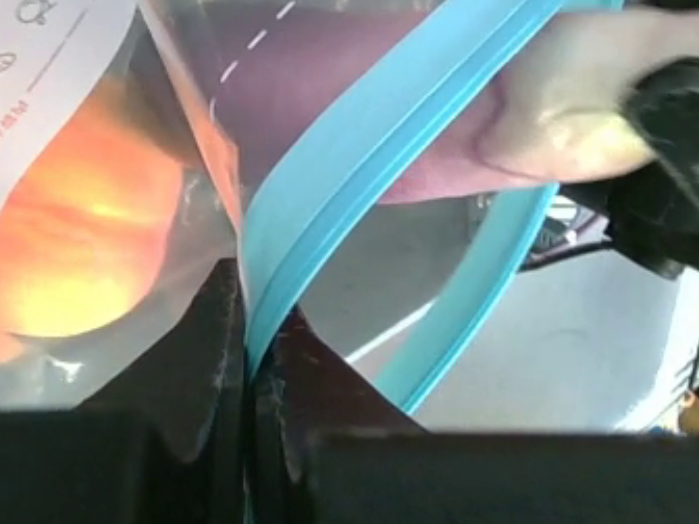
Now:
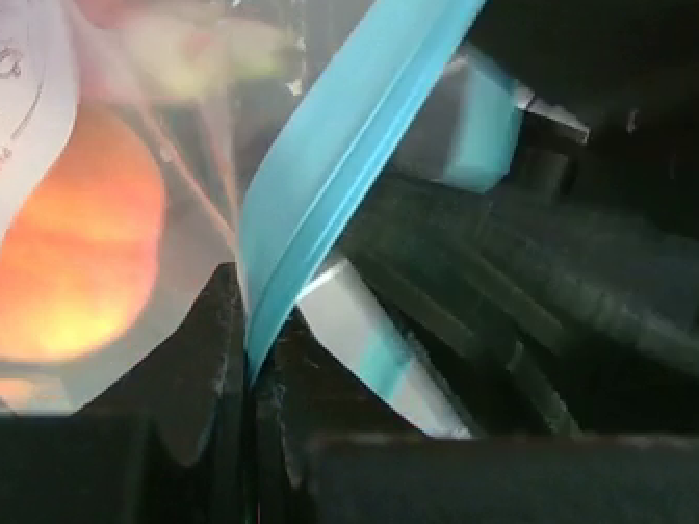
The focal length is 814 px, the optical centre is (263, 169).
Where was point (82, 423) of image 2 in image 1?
on the gripper
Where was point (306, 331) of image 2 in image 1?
on the gripper
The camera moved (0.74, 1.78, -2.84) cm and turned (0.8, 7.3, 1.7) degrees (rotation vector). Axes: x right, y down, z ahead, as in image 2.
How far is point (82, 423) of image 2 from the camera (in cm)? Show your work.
In image 1: it moves with the camera, so can't triangulate
Depth by eye ~ 3.5 cm
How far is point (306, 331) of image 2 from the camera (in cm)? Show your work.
In image 1: it moves with the camera, so can't triangulate
Depth by eye ~ 10.8 cm
